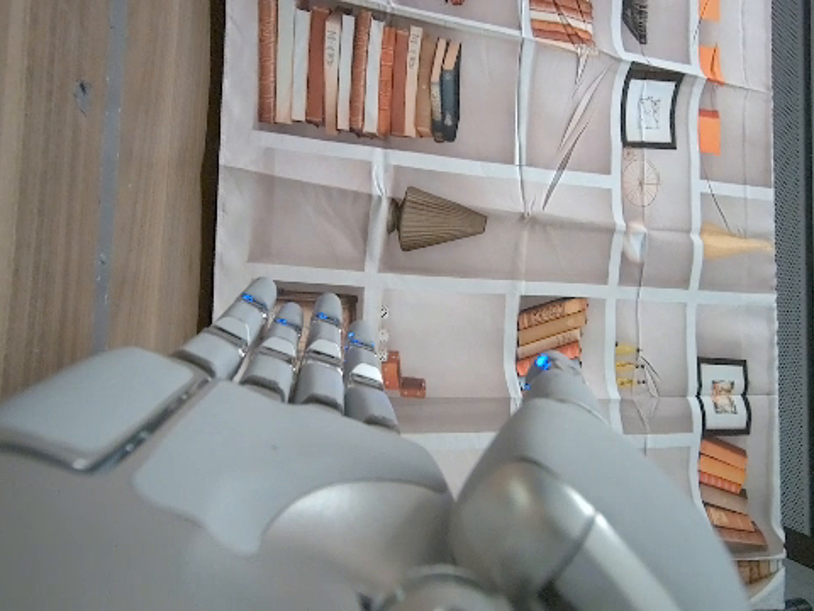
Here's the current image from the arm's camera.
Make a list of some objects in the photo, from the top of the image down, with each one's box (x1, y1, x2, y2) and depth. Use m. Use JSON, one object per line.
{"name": "bookshelf print fabric backdrop", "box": [215, 0, 783, 562], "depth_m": 0.549}
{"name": "black perforated metal panel", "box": [772, 0, 812, 533], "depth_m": 1.059}

